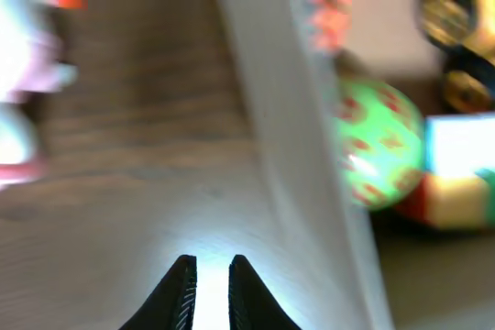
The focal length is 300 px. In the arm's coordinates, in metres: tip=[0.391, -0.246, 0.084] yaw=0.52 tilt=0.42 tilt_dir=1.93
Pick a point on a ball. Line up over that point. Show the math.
Ball: at (375, 137)
Spot straight below the gripper: (195, 212)
Offset right in the image ≈ 0.069 m
Offset up in the image ≈ 0.044 m
Image right, in the arm's axes = (cos(yaw), sin(yaw)) = (cos(0.52), sin(0.52)) = (0.868, 0.497)
Image up, in the arm's axes = (-sin(yaw), cos(yaw)) = (-0.497, 0.868)
Move = offset right × image right + offset up × image up = 0.069 × (0.868, 0.497) + 0.044 × (-0.497, 0.868) = (0.038, 0.072) m
Target = tip + move = (0.391, -0.246) + (0.038, 0.072) = (0.429, -0.174) m
Length of the move = √(0.038² + 0.072²) = 0.081 m
Lined up to begin with (within 0.02 m)? 0.081 ≥ 0.02, so no
